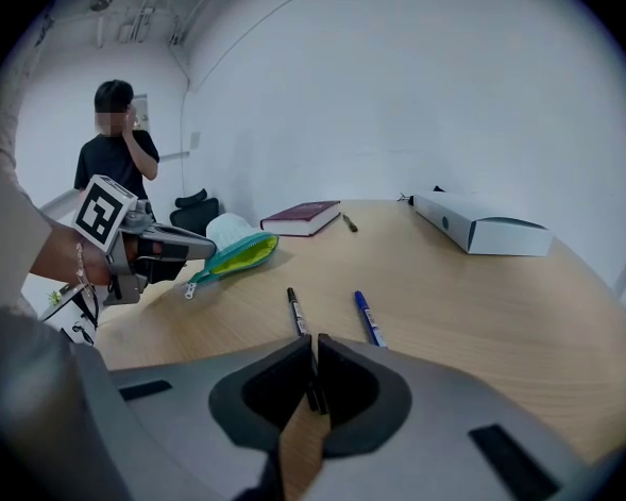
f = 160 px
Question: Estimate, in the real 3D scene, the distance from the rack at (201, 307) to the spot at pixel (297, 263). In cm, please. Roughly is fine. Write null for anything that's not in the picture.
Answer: null

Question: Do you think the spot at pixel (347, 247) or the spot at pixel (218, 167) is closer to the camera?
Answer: the spot at pixel (347, 247)

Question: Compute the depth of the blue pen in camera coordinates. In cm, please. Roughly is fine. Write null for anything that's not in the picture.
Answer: 14cm

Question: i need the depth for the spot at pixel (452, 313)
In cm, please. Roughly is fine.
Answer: 13cm

